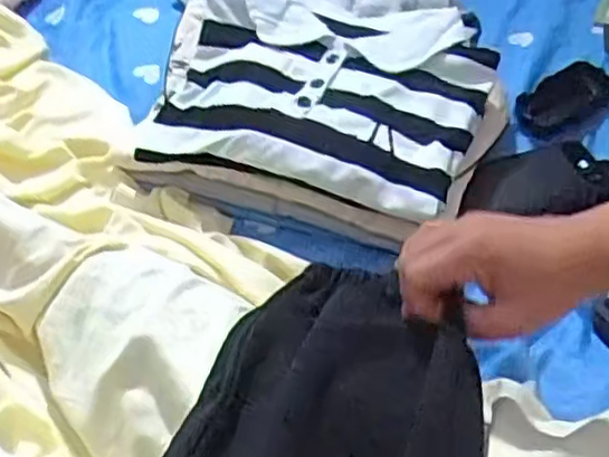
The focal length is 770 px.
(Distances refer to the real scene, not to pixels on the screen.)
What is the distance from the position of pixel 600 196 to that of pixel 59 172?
500mm

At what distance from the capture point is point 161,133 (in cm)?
67.0

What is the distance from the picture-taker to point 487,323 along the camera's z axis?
448mm

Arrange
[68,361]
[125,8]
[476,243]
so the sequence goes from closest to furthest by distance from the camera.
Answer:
[476,243], [68,361], [125,8]

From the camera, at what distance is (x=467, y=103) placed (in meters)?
0.69

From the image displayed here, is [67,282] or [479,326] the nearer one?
[479,326]

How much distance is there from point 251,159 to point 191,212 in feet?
0.24

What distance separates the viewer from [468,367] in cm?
44.2

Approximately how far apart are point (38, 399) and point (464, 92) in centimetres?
44.0

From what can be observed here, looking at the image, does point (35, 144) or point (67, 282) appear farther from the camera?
point (35, 144)

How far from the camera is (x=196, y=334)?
0.53 m

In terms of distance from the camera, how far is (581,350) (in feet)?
1.93

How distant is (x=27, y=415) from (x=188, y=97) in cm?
30.4

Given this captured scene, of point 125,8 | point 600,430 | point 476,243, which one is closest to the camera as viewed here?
point 476,243

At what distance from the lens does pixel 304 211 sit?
0.66 meters

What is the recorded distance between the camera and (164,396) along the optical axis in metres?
0.50

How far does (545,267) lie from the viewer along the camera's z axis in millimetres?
431

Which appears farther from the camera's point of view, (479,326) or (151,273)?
(151,273)

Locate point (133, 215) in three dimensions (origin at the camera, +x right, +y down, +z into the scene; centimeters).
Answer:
(-14.4, -1.2, 65.7)

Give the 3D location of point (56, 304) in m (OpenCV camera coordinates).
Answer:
(-0.183, 0.056, 0.579)

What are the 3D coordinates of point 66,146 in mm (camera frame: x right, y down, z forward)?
(-215, -74, 702)

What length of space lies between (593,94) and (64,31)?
0.58 m

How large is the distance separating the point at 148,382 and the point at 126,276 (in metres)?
0.09
